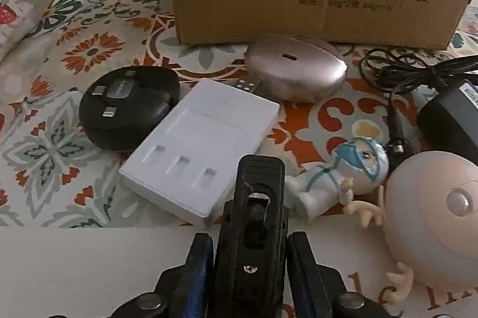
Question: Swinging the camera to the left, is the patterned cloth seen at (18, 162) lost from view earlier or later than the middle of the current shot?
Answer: later

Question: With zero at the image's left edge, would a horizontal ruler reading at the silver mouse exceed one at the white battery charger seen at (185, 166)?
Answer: yes

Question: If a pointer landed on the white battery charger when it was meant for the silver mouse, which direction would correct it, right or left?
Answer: right

